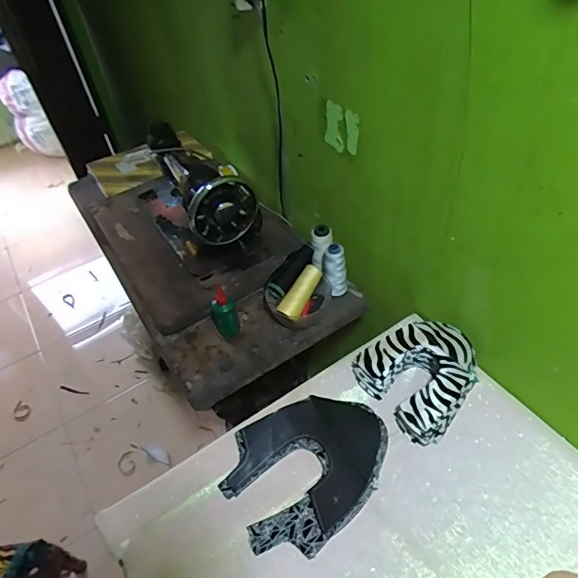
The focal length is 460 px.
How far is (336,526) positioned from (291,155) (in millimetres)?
708

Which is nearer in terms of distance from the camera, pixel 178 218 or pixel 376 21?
pixel 376 21

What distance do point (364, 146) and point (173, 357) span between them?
504mm

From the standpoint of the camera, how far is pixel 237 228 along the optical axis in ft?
2.96

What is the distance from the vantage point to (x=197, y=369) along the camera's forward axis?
84.0 centimetres

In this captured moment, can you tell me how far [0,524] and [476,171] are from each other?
1548 millimetres

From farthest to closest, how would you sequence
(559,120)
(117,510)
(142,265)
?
(142,265) → (117,510) → (559,120)

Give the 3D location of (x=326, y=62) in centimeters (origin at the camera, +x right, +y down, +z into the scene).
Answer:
(6.0, -36.6, 74.5)

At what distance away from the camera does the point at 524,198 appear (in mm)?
545

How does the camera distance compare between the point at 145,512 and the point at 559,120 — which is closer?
the point at 559,120

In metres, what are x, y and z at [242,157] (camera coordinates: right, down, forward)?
(-0.133, -0.380, 1.334)

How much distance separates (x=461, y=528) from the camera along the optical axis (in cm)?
60.9

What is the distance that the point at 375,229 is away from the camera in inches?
34.56

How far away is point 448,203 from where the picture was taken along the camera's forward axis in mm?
666

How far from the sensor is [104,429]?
156.6cm

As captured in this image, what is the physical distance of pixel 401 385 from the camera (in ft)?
2.44

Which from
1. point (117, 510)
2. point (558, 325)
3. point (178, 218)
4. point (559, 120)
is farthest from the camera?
point (178, 218)

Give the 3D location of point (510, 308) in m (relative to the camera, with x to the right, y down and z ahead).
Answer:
(0.312, 0.027, 0.649)

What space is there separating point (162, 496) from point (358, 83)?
27.02 inches

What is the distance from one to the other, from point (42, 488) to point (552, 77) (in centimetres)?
162.4

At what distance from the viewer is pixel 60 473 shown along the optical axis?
1459 mm

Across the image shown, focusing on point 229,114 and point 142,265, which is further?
point 229,114

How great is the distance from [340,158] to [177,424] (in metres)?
1.10
